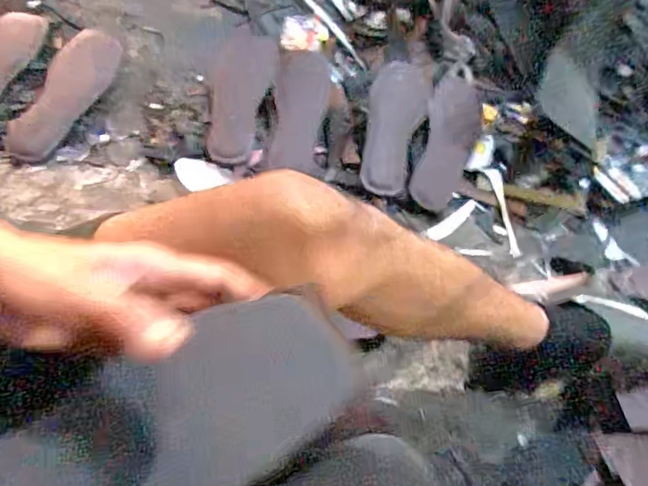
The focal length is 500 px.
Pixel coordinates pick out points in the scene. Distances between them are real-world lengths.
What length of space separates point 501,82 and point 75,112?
691 mm

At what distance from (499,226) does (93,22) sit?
0.76m

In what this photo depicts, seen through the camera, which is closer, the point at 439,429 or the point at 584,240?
the point at 439,429

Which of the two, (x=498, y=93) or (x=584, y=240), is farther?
(x=498, y=93)

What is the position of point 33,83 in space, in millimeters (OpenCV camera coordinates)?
(-467, -257, 800)

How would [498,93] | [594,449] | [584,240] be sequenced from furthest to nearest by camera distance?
[498,93] > [584,240] > [594,449]

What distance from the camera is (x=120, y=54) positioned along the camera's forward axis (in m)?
0.84

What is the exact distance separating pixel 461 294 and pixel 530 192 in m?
0.41

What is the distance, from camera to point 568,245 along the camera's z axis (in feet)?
2.39

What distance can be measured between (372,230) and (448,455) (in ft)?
1.22

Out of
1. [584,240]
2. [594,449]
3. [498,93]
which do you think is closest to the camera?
[594,449]

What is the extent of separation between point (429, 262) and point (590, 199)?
0.49 metres

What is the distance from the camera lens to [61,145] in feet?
2.47

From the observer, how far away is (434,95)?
2.656 ft

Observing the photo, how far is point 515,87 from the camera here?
0.82 metres

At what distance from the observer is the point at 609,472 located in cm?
54.2

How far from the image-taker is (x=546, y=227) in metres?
0.76

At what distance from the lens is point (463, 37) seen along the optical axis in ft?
2.79

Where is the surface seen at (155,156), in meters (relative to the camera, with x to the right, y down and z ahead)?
(-0.258, -0.133, 0.762)

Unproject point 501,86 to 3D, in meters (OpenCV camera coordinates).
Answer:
(0.293, -0.258, 0.820)

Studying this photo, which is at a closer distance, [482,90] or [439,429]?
[439,429]

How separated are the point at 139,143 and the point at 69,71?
18.8cm

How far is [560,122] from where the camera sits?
80.1 cm
